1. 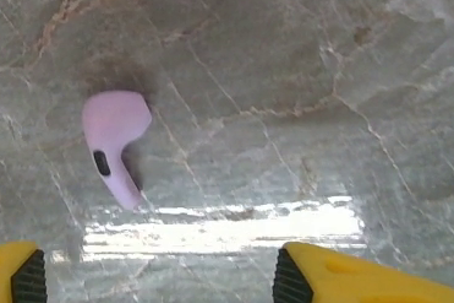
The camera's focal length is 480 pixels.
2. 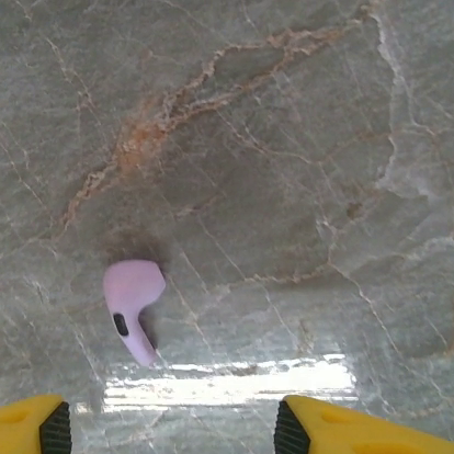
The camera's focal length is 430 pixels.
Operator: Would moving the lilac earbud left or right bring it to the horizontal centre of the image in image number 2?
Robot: right
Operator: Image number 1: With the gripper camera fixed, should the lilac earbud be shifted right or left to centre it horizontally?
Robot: right
